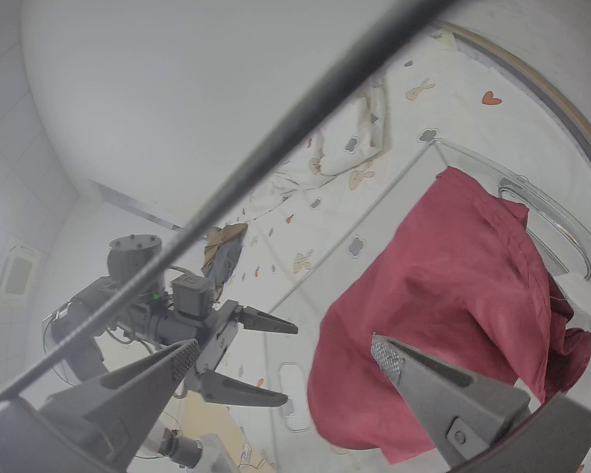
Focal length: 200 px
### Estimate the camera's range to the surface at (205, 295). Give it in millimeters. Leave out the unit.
172

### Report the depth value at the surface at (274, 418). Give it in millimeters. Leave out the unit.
348

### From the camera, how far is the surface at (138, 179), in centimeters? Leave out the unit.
173.7

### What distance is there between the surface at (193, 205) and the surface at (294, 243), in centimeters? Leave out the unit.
196.4

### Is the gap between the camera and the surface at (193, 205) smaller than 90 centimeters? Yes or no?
No.

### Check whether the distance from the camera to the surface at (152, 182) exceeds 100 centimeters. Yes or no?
Yes.

